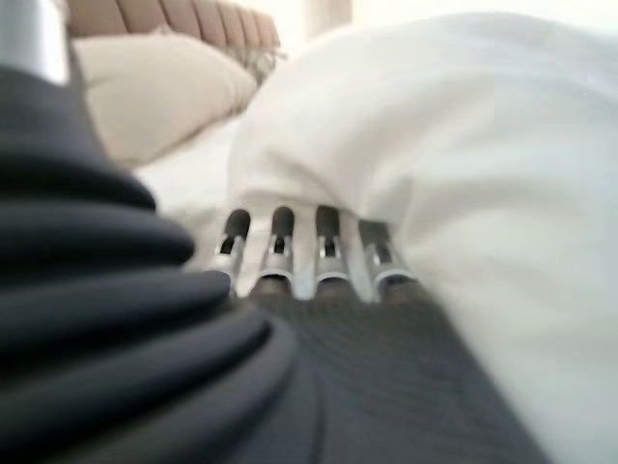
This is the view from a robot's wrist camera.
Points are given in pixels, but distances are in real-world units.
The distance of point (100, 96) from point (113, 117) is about 29 mm.
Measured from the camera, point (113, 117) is 436 mm away.
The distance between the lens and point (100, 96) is 423 mm.
